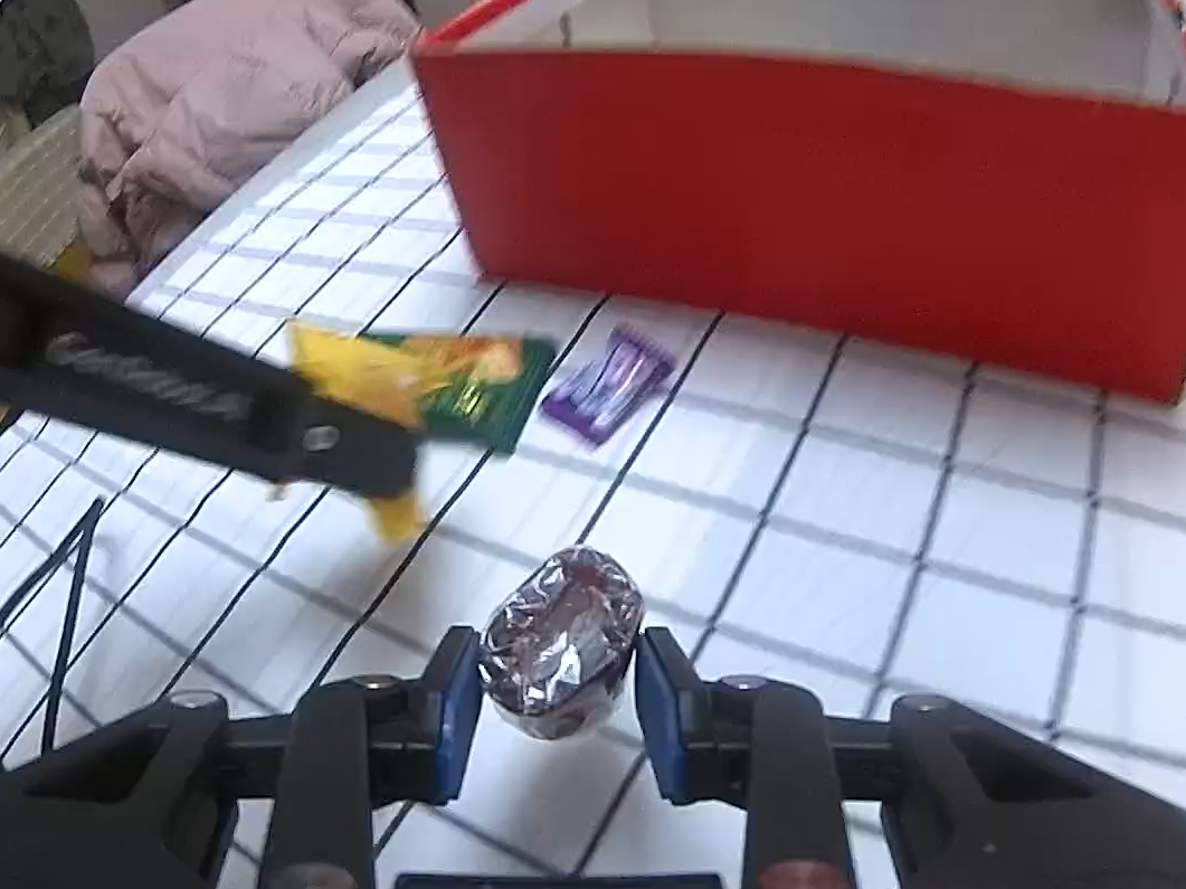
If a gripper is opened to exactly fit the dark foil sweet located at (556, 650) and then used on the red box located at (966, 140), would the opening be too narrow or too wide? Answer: too narrow
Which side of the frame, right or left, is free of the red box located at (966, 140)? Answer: left
